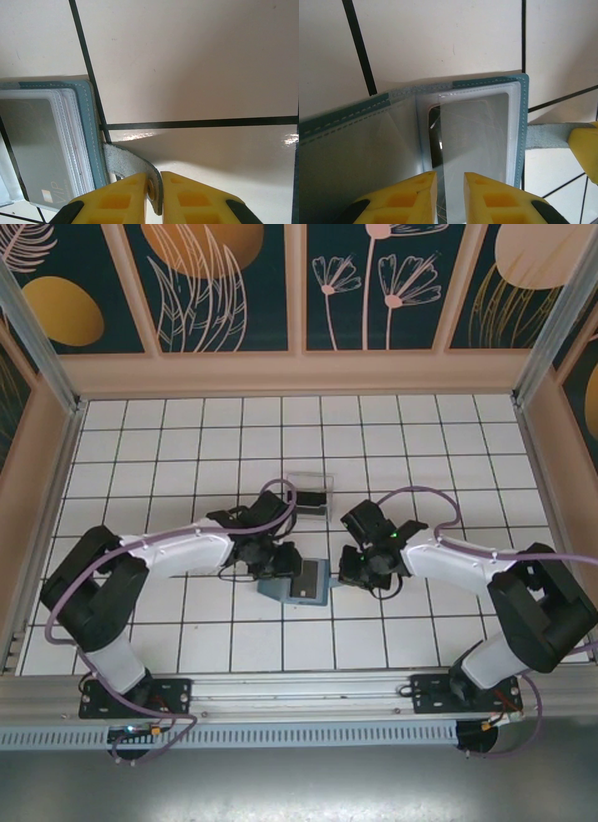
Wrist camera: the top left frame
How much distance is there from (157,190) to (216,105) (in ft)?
0.16

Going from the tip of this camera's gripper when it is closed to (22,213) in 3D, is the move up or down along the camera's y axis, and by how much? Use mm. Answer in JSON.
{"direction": "down", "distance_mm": 68}

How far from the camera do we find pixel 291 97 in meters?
0.08

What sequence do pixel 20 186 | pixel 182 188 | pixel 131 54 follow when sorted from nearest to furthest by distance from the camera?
pixel 182 188, pixel 131 54, pixel 20 186

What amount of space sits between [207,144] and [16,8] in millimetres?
133

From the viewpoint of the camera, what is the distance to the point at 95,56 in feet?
0.33

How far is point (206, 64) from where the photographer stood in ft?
0.27

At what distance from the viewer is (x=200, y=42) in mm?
81

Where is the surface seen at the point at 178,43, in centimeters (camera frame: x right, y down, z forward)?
(1.3, -3.2, 8.4)

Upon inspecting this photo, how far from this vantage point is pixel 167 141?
0.10 m

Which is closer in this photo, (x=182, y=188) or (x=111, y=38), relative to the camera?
(x=182, y=188)

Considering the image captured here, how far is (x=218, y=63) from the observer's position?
0.267 feet

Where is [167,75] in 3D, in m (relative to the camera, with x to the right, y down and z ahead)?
(0.009, -0.019, 0.091)

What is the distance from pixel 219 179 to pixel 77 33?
11.1 cm

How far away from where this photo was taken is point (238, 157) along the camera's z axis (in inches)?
3.65

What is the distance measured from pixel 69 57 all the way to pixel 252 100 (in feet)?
0.33

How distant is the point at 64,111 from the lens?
110 millimetres

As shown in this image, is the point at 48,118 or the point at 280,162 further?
the point at 48,118

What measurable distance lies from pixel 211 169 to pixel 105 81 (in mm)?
76

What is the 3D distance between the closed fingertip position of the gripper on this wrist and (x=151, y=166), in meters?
0.009

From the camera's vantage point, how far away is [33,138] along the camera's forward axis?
4.96 inches

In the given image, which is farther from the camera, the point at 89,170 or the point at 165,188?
the point at 89,170

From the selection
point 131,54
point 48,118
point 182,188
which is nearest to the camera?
point 182,188

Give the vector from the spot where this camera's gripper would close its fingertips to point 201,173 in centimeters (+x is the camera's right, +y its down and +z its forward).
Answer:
(2.7, -0.1, 1.0)

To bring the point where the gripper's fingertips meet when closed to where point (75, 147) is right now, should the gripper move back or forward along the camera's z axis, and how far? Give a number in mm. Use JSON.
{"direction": "forward", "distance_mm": 23}

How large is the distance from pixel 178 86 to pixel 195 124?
21mm

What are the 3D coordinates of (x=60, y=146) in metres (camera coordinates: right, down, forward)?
(-0.058, 0.021, 0.120)
